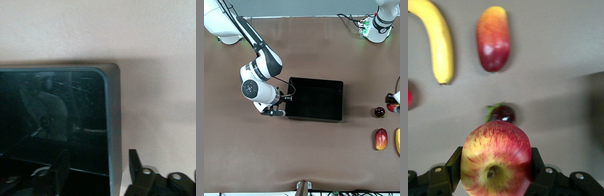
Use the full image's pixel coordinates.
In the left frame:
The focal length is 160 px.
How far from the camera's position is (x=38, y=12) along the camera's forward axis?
24.5 centimetres

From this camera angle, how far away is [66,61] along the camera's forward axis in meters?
0.26

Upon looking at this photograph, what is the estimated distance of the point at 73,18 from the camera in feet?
0.77

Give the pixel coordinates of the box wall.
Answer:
[114, 122]

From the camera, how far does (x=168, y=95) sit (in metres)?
0.23

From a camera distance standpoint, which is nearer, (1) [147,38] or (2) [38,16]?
(1) [147,38]

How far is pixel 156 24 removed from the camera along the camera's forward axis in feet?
0.66

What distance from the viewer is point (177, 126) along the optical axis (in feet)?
0.78

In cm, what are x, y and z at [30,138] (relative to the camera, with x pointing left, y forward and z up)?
(13.8, 33.0, -8.3)

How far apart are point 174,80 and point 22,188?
0.21 metres

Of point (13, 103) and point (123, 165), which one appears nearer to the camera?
point (123, 165)

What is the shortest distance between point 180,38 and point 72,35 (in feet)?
0.51

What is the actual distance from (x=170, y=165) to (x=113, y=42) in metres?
0.22

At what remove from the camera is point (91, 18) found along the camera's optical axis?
22.8 cm

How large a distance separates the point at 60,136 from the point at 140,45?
0.697 feet

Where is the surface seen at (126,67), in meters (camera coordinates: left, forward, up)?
(-0.042, 0.233, 0.046)

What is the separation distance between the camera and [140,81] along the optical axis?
233 mm

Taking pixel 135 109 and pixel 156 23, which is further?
pixel 135 109
